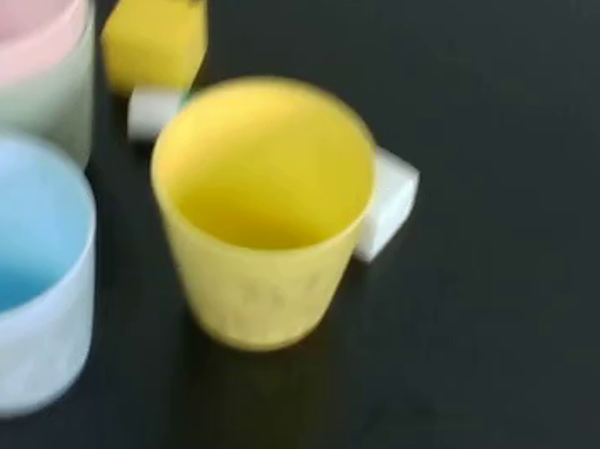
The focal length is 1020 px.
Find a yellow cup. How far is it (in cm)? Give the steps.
Pixel: (263, 165)
Edges: (206, 329), (295, 82)
Span in pixels = sqrt((295 - 206)^2 + (329 - 82)^2) = 263 px
True span: about 10.2 cm
Distance from the camera = focal length * true span / span in pixels = 1020 * 10.2 / 263 = 39.6 cm
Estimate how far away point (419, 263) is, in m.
0.436
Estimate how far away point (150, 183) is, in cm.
44.6
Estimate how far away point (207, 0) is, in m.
0.505
